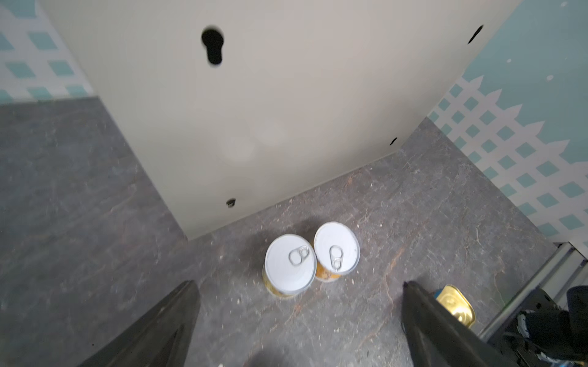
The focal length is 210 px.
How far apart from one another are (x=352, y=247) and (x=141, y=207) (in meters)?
0.36

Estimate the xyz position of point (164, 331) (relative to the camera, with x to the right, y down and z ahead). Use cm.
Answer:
(-4.8, 5.2, 7.4)

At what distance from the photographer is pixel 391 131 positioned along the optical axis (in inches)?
16.87

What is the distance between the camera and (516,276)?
430 millimetres

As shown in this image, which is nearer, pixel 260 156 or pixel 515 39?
pixel 260 156

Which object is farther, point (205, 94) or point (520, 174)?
point (520, 174)

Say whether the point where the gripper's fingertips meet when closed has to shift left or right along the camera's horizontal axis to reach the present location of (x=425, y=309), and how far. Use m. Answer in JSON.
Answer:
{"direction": "right", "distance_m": 0.048}

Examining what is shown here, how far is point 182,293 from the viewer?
8.4 cm

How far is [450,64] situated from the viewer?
1.107 ft

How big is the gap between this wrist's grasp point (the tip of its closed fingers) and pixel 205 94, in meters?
0.15

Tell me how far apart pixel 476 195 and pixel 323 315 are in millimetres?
506

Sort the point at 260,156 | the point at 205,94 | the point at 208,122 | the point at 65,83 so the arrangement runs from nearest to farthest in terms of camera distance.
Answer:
1. the point at 205,94
2. the point at 208,122
3. the point at 260,156
4. the point at 65,83

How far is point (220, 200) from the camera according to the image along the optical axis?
0.29 metres

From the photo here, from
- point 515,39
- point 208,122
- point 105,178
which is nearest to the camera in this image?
point 208,122

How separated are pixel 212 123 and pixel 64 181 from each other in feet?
1.18

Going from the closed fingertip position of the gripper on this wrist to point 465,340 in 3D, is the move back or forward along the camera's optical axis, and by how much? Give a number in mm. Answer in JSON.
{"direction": "back", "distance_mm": 32}

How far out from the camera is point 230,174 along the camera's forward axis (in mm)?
258

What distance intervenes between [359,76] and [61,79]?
24.25 inches

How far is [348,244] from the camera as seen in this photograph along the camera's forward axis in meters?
0.33

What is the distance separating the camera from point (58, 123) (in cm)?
40.2

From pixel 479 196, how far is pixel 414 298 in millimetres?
629

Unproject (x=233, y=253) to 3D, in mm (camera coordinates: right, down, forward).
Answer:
(-107, 119, 342)

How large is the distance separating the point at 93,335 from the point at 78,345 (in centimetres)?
1.5

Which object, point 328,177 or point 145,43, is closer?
point 145,43

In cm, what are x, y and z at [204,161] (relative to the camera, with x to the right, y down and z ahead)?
(-9.9, -1.5, 21.8)

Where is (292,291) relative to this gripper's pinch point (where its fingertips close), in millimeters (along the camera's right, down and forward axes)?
(-7, 93, 181)

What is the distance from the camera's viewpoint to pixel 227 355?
27.2 centimetres
